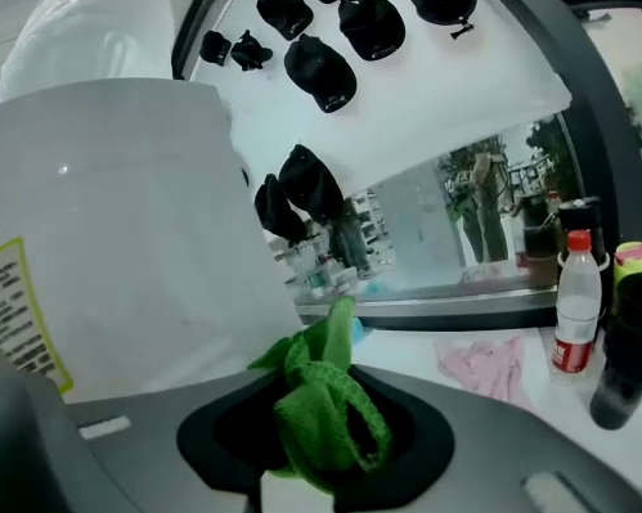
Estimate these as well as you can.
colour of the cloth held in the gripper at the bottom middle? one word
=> green
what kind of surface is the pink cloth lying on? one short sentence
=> It's lying on a white, flat surface.
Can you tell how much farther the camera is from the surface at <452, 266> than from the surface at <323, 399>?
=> 43.9 cm.
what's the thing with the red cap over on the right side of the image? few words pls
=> a clear plastic bottle
